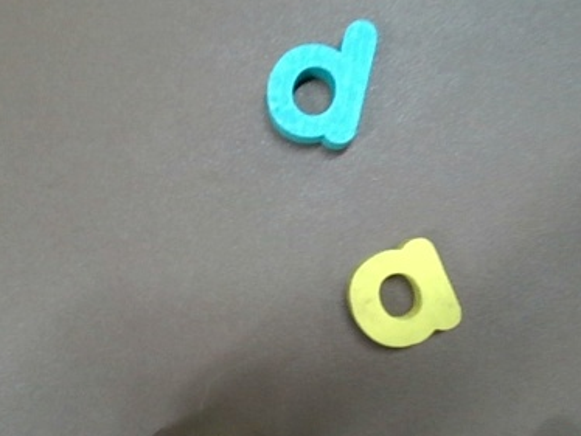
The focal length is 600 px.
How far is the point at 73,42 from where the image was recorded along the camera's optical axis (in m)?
0.161

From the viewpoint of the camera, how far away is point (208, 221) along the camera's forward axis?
0.159 metres

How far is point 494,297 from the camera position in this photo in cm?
16.1

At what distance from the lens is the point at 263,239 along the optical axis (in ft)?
0.523

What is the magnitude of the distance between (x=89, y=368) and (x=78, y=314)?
0.049ft

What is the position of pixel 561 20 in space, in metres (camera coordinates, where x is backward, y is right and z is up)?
(-0.165, 0.070, 0.051)

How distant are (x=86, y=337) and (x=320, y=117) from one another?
8.5cm

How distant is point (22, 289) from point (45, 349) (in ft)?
0.058

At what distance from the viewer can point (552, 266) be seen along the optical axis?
16.1 centimetres

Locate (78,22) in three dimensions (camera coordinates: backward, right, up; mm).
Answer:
(-161, -57, 53)

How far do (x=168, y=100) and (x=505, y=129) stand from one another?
0.089 m

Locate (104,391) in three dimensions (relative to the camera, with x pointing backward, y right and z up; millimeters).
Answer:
(-156, -50, -47)

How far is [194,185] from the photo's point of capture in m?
0.160

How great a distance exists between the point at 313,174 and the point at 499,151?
0.049 metres

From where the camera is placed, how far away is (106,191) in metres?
0.159

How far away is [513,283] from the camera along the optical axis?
0.161m

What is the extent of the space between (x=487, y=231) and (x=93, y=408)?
4.50 inches

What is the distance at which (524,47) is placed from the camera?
164 millimetres
